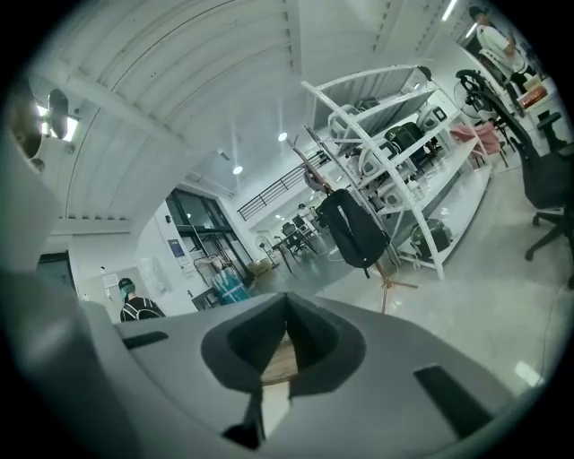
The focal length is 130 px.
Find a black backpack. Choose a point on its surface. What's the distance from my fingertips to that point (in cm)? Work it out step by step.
Where the fingertips would meet: at (277, 290), depth: about 10.7 cm
Black backpack: at (352, 230), depth: about 86.6 cm
Ahead = object depth - fingertip depth = 86.6 - 10.7 = 75.9 cm
Right of the fingertips: about 45.6 cm
Down from the fingertips: about -2.6 cm
Distance = sqrt(ahead^2 + right^2 + down^2) = sqrt(75.9^2 + 45.6^2 + (-2.6)^2) = 88.6 cm
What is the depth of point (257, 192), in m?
6.575
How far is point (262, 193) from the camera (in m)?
6.520
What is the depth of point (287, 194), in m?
6.345
